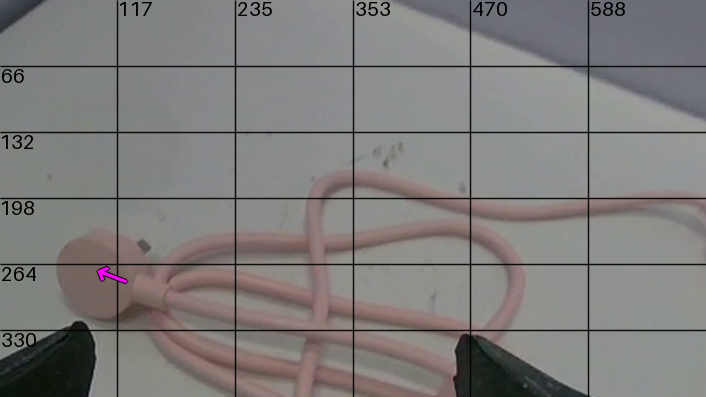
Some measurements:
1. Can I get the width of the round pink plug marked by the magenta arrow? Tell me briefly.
3.8cm, roughly.
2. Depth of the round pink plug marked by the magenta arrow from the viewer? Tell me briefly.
Roughly 26.9cm from the viewpoint.
